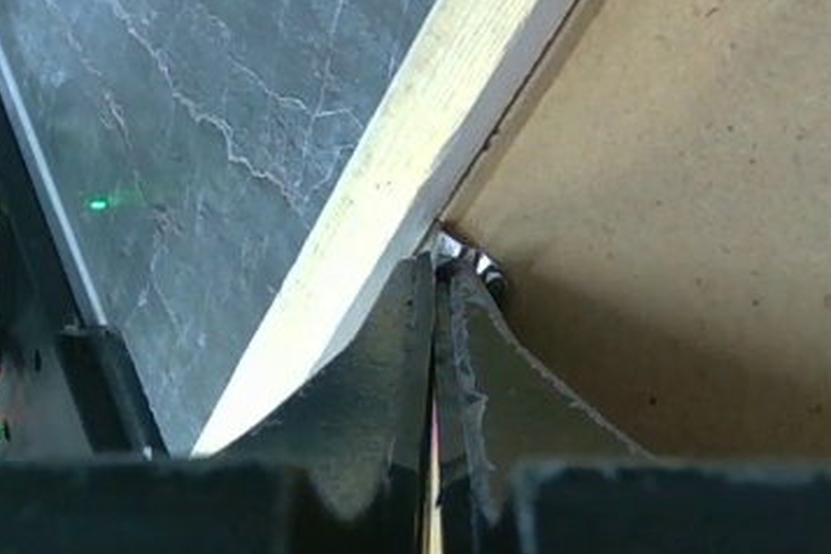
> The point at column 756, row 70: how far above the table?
0.000 m
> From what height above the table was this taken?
0.103 m
